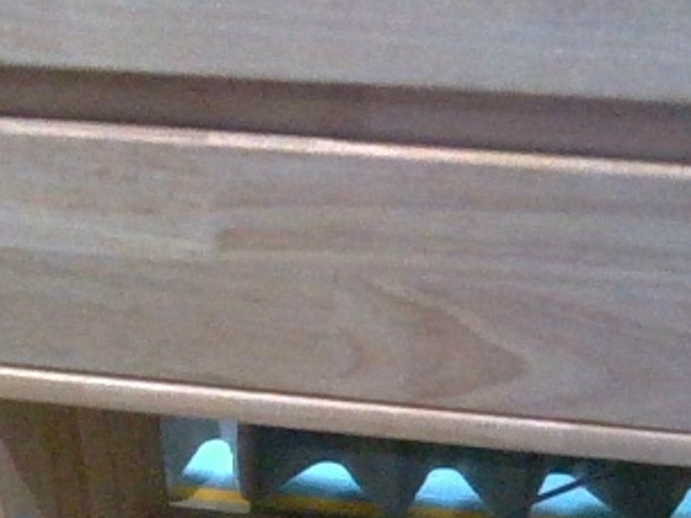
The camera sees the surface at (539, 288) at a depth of 41.0 cm.
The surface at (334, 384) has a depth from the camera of 44.6 cm.
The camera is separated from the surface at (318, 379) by 44.5 cm.
